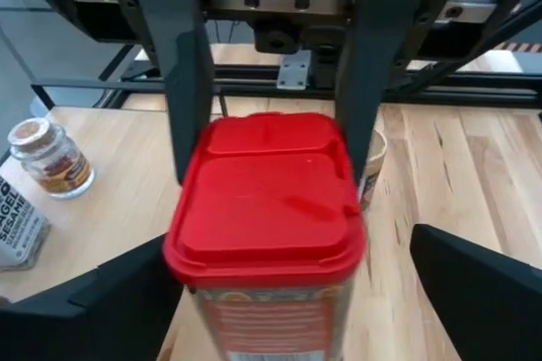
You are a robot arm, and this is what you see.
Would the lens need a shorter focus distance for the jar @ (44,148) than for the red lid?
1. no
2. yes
1.

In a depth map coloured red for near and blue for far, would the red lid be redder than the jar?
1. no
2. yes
2.

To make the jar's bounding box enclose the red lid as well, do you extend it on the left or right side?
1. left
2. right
2.

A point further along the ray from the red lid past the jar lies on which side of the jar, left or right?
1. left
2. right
1.

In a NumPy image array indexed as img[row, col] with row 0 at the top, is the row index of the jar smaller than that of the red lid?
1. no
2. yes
2.

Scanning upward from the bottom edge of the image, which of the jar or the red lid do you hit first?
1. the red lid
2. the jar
1.

